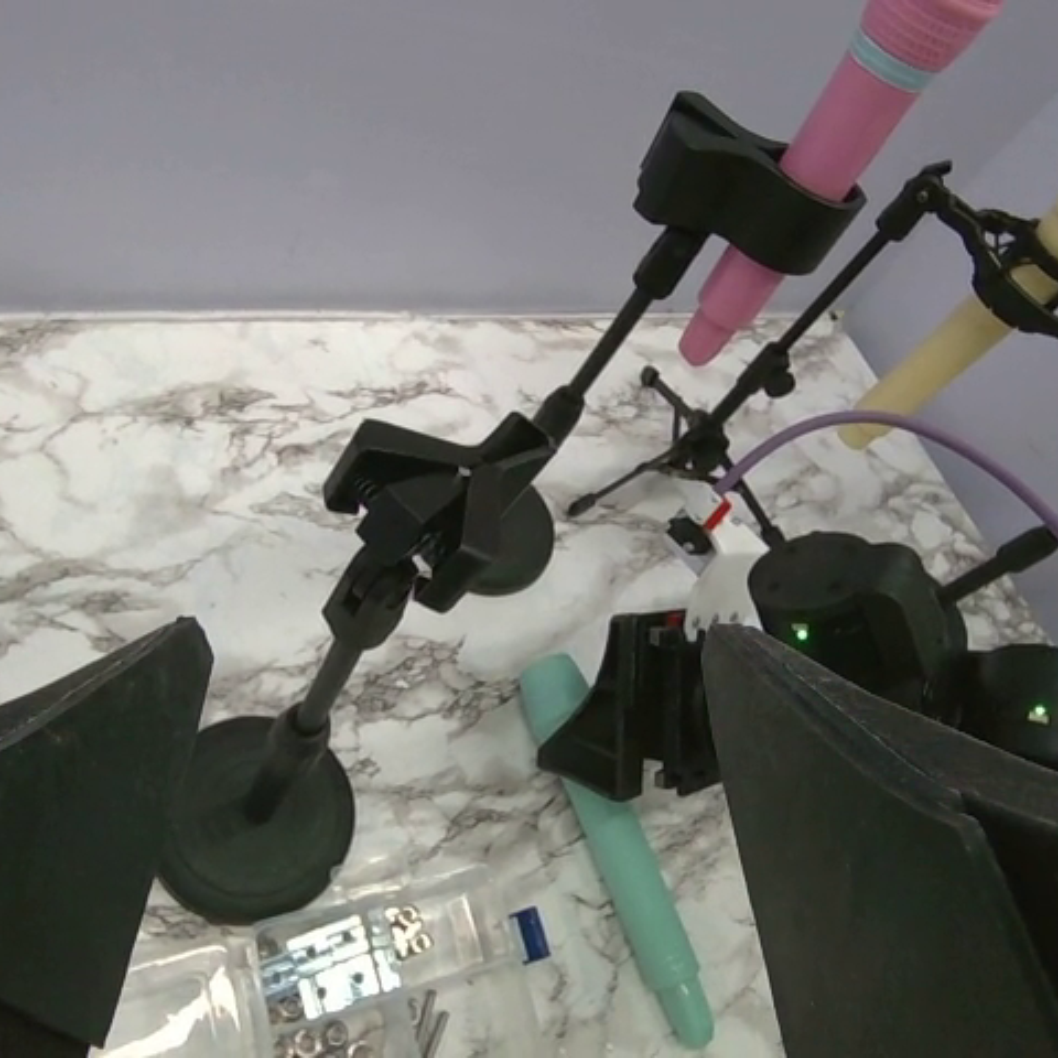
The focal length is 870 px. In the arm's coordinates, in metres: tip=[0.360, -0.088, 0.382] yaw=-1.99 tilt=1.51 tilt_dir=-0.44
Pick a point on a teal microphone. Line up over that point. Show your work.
Teal microphone: at (552, 684)
Where the gripper would land: (214, 979)
Error right in the picture ≈ 0.169 m
Error up in the picture ≈ 0.172 m
Picture right, in the arm's axes = (cos(yaw), sin(yaw)) = (cos(-1.99), sin(-1.99)) = (-0.407, -0.913)
Picture up, in the arm's axes = (-sin(yaw), cos(yaw)) = (0.913, -0.407)
Move = error right * picture right + error up * picture up = 0.169 * (-0.407, -0.913) + 0.172 * (0.913, -0.407) = (0.088, -0.224) m
Target = tip + move = (0.360, -0.088) + (0.088, -0.224) = (0.448, -0.312) m
Length of the move = sqrt(0.088^2 + (-0.224)^2) = 0.241 m
Lined up already (within 0.02 m)? 0.241 >= 0.02, so no
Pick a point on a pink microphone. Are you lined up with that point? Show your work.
Pink microphone: at (911, 42)
Where the gripper would land: (214, 979)
Error right in the picture ≈ 0.158 m
Error up in the picture ≈ 0.269 m
Picture right, in the arm's axes = (cos(yaw), sin(yaw)) = (cos(-1.99), sin(-1.99)) = (-0.407, -0.913)
Picture up, in the arm's axes = (-sin(yaw), cos(yaw)) = (0.913, -0.407)
Move = error right * picture right + error up * picture up = 0.158 * (-0.407, -0.913) + 0.269 * (0.913, -0.407) = (0.181, -0.254) m
Target = tip + move = (0.360, -0.088) + (0.181, -0.254) = (0.541, -0.342) m
Length of the move = sqrt(0.181^2 + (-0.254)^2) = 0.312 m
Lined up (within 0.02 m)? 0.312 >= 0.02, so no
